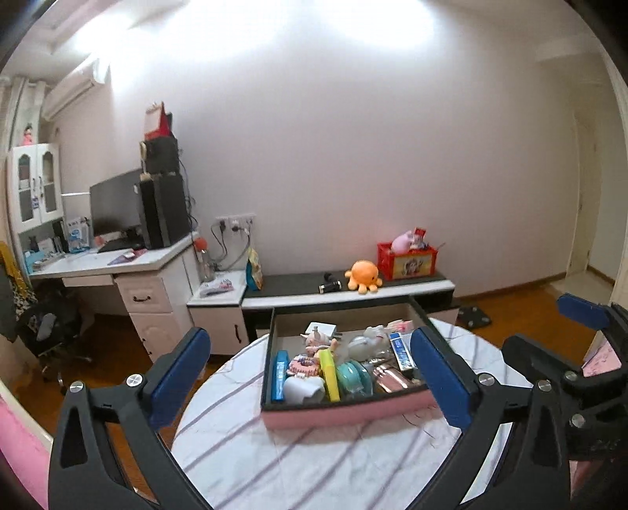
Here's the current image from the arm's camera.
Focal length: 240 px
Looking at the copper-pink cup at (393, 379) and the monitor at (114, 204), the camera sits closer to the copper-pink cup.
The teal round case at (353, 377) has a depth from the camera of 29.1 cm.
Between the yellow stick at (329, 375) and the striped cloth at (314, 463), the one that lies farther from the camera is the yellow stick.
